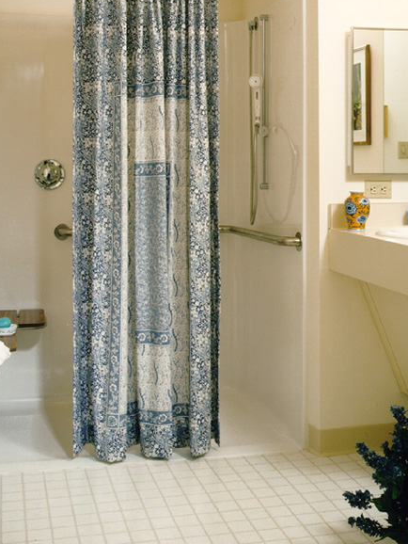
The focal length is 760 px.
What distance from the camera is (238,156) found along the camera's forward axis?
3.64m

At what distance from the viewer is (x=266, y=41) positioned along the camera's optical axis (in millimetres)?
3232

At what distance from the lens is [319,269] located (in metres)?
2.92

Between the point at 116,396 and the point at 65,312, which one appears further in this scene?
the point at 65,312

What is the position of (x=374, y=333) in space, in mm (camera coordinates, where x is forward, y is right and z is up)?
(2988, 662, -236)

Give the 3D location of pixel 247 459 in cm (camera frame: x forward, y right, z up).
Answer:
(291, 16, -70)

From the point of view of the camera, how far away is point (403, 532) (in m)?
1.99

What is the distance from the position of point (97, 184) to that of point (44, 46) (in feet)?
3.36

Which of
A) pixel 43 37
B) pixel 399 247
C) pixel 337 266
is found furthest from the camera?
pixel 43 37

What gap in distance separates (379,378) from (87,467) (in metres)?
1.17

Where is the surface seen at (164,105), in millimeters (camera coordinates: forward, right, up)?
(2775, -145, 617)

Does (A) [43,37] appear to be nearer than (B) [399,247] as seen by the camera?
No

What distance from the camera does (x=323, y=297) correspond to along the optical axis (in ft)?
9.60

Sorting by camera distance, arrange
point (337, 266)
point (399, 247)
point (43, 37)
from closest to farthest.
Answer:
1. point (399, 247)
2. point (337, 266)
3. point (43, 37)

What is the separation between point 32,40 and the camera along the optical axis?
337 centimetres

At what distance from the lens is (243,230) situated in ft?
11.4

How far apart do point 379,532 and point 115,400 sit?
113cm

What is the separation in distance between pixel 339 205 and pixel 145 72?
89cm

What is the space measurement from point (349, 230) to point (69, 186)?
1.36 meters

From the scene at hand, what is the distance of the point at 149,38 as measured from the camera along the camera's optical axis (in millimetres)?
2740

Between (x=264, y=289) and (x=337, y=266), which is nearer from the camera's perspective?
(x=337, y=266)

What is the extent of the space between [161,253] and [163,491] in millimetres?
834

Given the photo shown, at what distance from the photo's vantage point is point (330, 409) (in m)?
2.97
